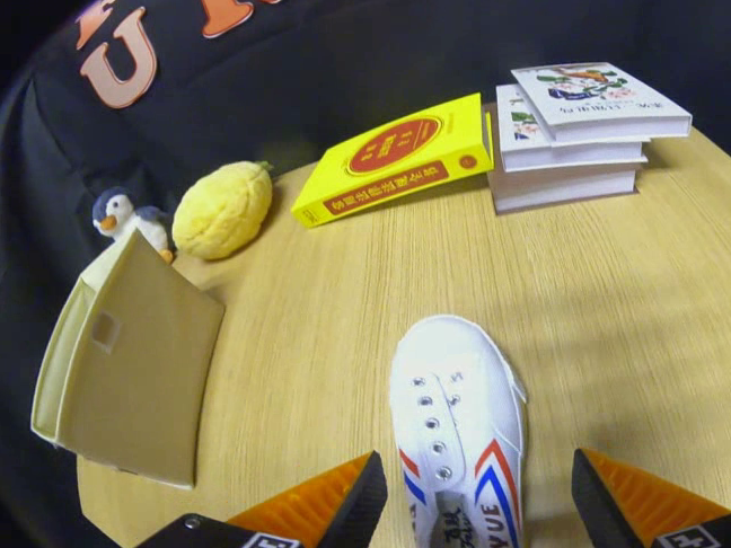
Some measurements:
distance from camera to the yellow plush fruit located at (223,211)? That's 0.498 m.
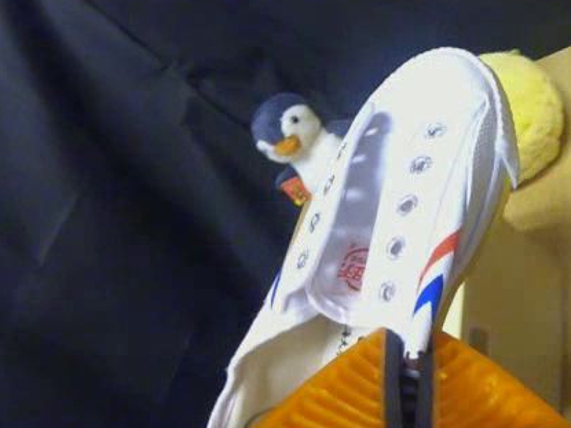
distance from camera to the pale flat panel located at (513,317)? That's 0.273 m.
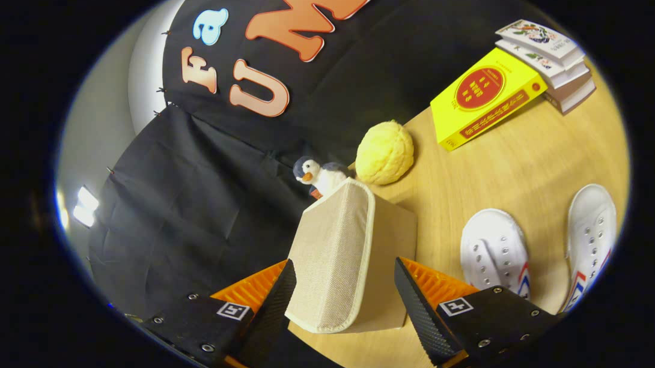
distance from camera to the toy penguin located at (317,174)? That's 0.666 m.
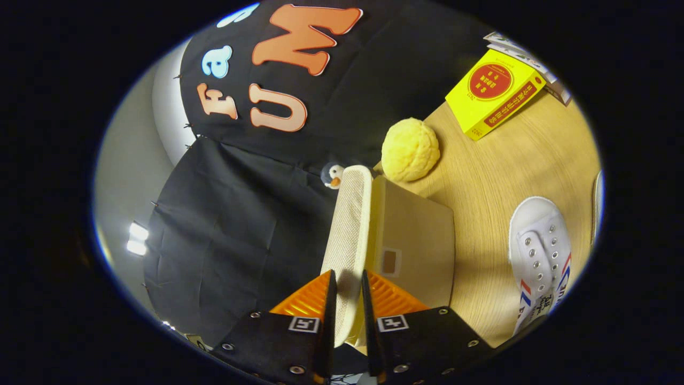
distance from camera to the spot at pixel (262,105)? That's 0.628 m.
